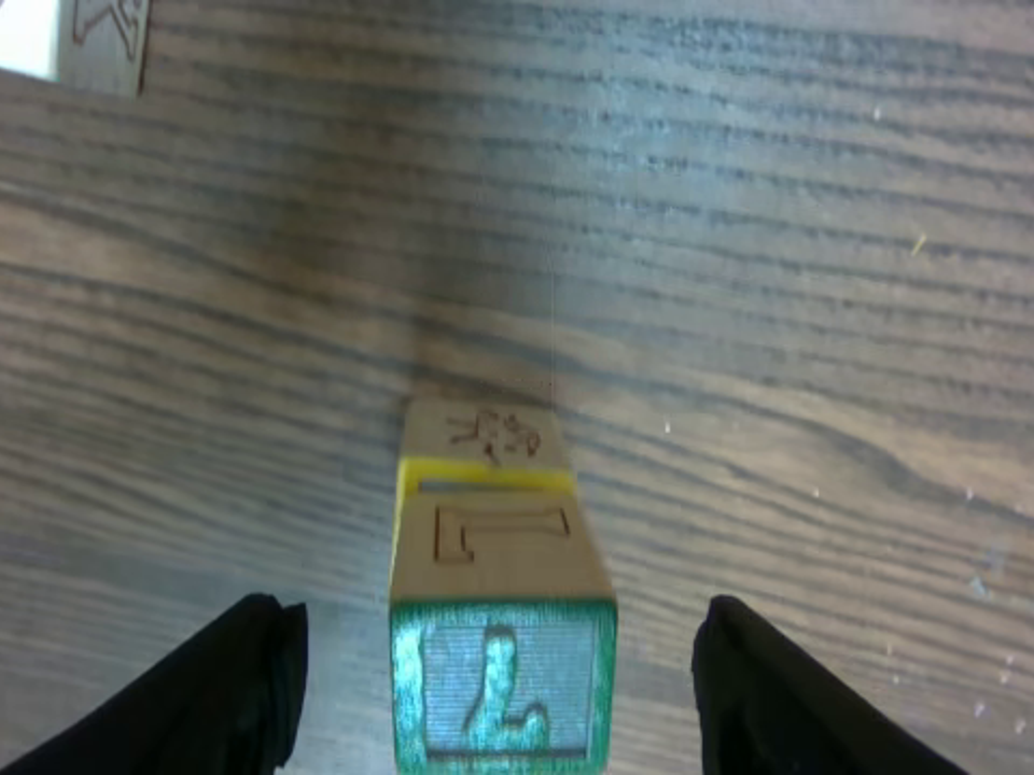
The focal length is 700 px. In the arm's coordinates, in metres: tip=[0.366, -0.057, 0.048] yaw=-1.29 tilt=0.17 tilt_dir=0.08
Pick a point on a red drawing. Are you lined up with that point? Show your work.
Red drawing: at (496, 429)
Where the gripper would land: (470, 636)
Error right in the image ≈ 0.005 m
Error up in the image ≈ 0.015 m
Image right, in the arm's axes = (cos(yaw), sin(yaw)) = (cos(-1.29), sin(-1.29)) = (0.277, -0.961)
Image up, in the arm's axes = (-sin(yaw), cos(yaw)) = (0.961, 0.277)
Move = error right * image right + error up * image up = 0.005 * (0.277, -0.961) + 0.015 * (0.961, 0.277) = (0.016, -0.001) m
Target = tip + move = (0.366, -0.057) + (0.016, -0.001) = (0.382, -0.058) m
Length of the move = sqrt(0.016^2 + (-0.001)^2) = 0.016 m
Lined up (within 0.02 m)? 0.016 < 0.02, so yes
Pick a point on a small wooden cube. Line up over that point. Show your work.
Small wooden cube: at (500, 593)
Where the gripper would land: (470, 636)
Error right in the image ≈ 0.004 m
Error up in the image ≈ 0.009 m
Image right, in the arm's axes = (cos(yaw), sin(yaw)) = (cos(-1.29), sin(-1.29)) = (0.277, -0.961)
Image up, in the arm's axes = (-sin(yaw), cos(yaw)) = (0.961, 0.277)
Move = error right * image right + error up * image up = 0.004 * (0.277, -0.961) + 0.009 * (0.961, 0.277) = (0.010, -0.001) m
Target = tip + move = (0.366, -0.057) + (0.010, -0.001) = (0.376, -0.058) m
Length of the move = sqrt(0.010^2 + (-0.001)^2) = 0.010 m
Lined up before moving (within 0.02 m)? 0.010 < 0.02, so yes
